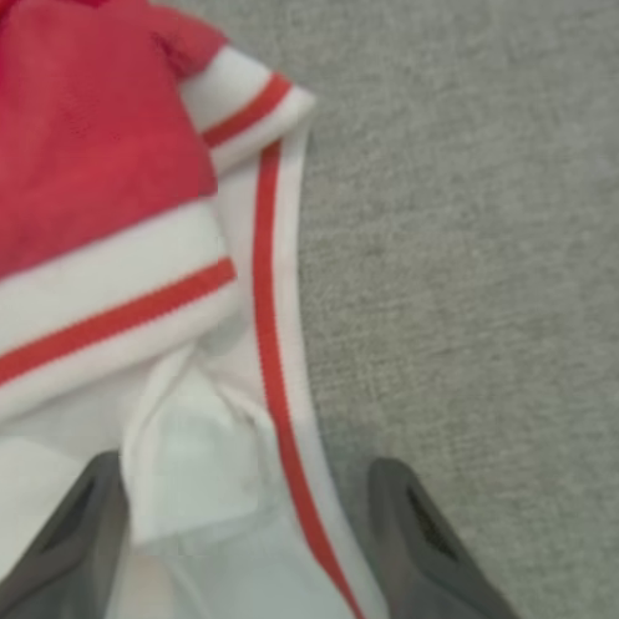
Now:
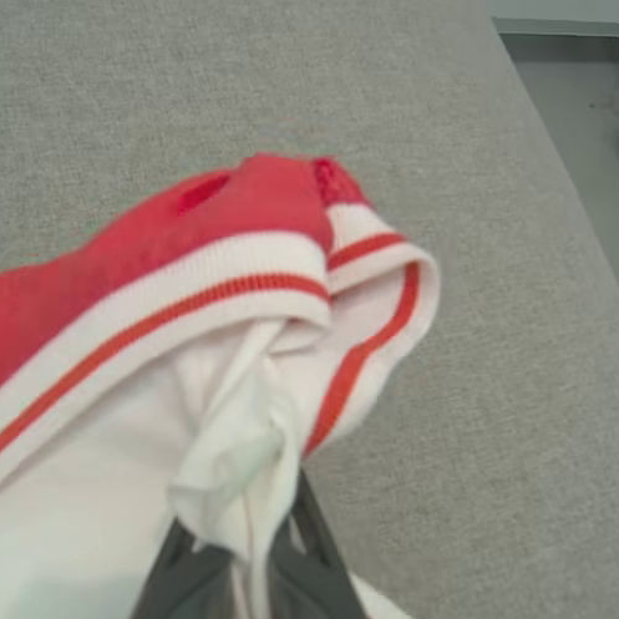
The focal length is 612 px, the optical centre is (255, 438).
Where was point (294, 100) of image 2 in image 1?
out of view
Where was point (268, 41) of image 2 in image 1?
out of view
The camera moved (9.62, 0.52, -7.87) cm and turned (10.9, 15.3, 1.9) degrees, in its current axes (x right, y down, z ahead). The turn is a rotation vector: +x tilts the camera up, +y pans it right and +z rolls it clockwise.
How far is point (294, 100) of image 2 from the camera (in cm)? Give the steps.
Match in image 1: out of view, so can't triangulate
Depth by eye ≈ 24.5 cm
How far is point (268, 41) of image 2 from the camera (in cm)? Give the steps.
Match in image 1: out of view, so can't triangulate
Depth by eye ≈ 25.3 cm
